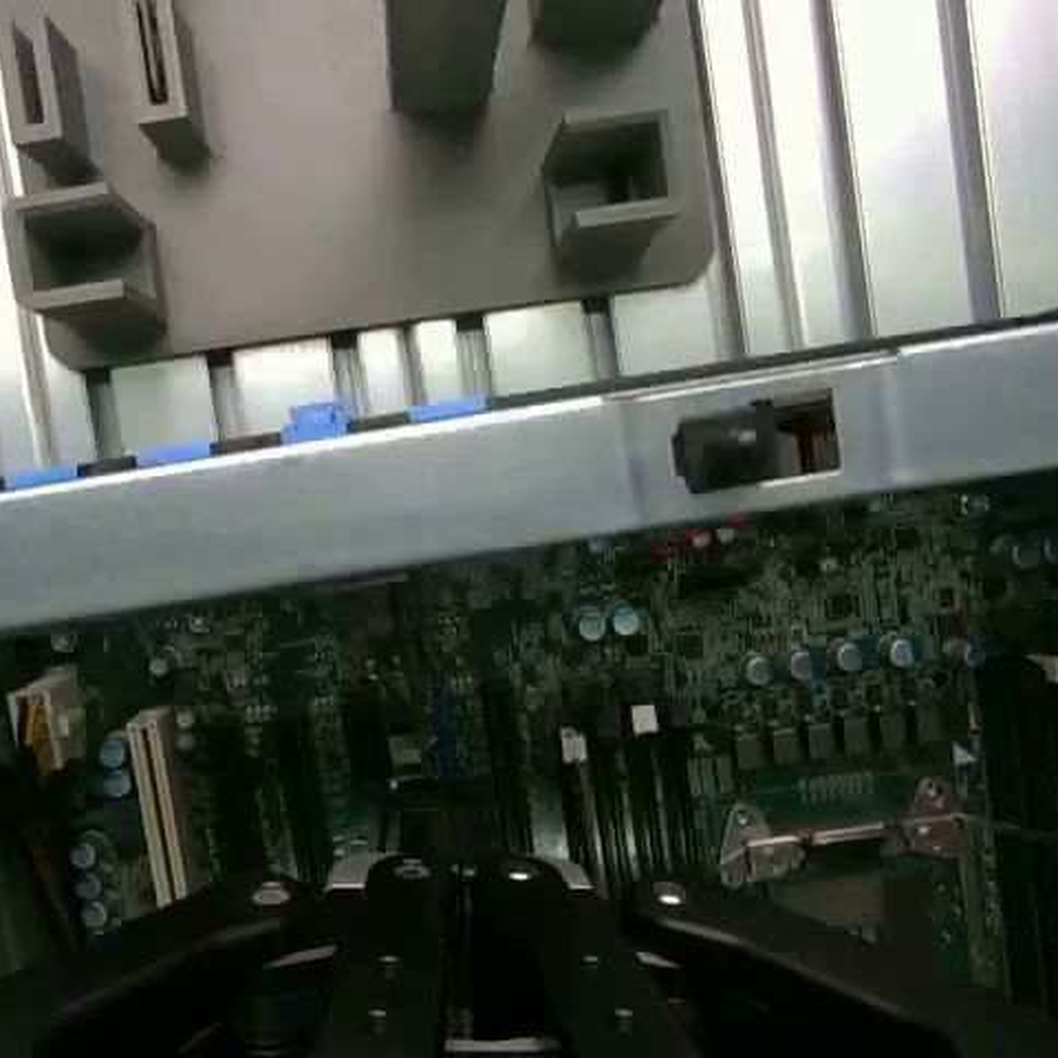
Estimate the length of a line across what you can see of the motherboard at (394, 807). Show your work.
Physical size ≈ 27.2 cm
Endpoints: (72, 848), (982, 734)
Size in pixels = √((982 - 72)² + (848 - 734)²) = 917 px
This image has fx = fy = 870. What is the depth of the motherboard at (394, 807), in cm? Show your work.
Depth = focal length × physical size / size in pixels = 870 × 27.2 / 917 = 25.8 cm
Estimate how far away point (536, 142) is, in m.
0.264
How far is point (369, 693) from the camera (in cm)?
25.8
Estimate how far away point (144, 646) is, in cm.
26.1
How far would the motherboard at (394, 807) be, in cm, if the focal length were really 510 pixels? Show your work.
Depth = focal length × physical size / size in pixels = 510 × 27.2 / 917 = 15.1 cm
